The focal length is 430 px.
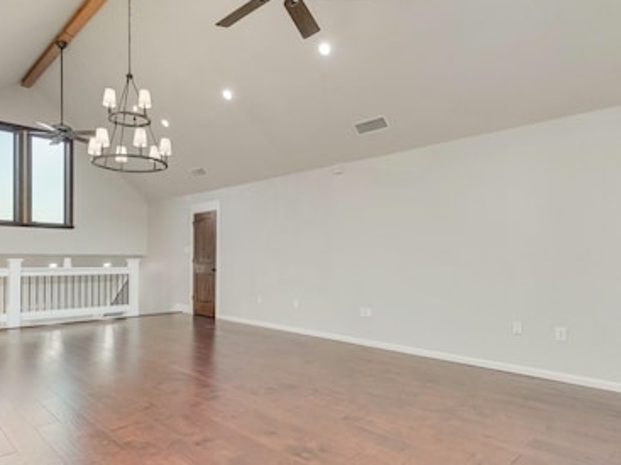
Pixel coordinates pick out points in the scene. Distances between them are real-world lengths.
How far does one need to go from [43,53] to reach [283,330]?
5.68 m

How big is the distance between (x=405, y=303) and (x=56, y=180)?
7.02m

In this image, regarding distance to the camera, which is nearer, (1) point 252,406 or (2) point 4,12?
(1) point 252,406

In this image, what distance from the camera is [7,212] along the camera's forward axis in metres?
7.48

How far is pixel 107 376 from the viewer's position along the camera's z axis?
3.94 m

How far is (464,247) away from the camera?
5270mm

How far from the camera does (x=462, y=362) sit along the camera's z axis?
5.15m

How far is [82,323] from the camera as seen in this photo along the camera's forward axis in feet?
22.5

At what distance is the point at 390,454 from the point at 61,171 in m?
8.24

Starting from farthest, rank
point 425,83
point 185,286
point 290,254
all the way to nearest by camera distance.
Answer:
1. point 185,286
2. point 290,254
3. point 425,83

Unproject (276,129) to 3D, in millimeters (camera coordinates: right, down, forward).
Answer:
(-524, -1418, 6139)

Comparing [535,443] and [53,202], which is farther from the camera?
[53,202]

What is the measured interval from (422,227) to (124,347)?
4057 mm

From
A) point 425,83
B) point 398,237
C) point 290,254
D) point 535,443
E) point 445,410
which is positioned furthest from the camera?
point 290,254

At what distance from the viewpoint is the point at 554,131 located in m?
4.82

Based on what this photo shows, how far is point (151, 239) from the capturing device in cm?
954

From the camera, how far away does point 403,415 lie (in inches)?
134

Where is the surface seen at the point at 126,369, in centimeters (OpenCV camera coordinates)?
(-194, 144, 422)

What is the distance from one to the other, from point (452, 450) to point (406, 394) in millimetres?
1089

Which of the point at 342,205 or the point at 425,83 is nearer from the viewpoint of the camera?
the point at 425,83

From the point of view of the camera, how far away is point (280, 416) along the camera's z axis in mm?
3178

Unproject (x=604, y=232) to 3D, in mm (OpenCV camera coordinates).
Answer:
(2681, 27, 4482)

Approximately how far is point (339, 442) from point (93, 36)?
5.84 m
